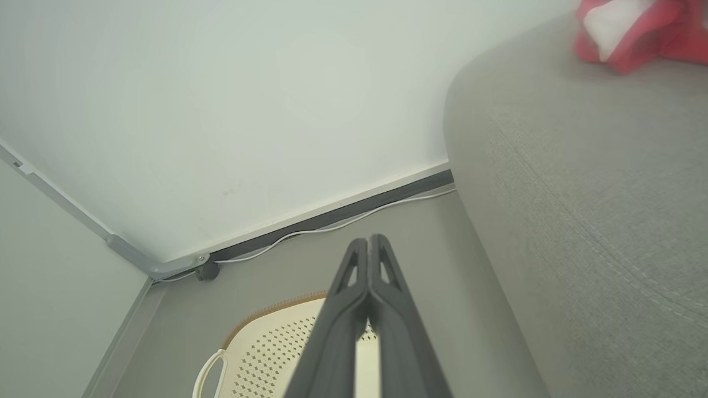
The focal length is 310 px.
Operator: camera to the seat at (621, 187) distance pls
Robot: around 8.1 inches
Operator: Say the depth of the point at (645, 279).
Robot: around 6.6 inches
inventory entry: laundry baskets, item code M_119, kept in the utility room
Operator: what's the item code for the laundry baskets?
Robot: M_119
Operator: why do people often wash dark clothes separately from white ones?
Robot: so the dye from the dark clothes doesn't run and stain the white ones.
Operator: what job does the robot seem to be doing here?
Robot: it might be picking up the red and white cloth to put in the basket, though it isn't holding anything yet.
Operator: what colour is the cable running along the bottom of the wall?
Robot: the cable is white.
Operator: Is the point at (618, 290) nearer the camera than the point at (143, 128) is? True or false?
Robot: true
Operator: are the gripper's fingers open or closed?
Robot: the fingers look closed, with their tips together.
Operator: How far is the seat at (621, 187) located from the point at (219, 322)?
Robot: around 34.1 inches
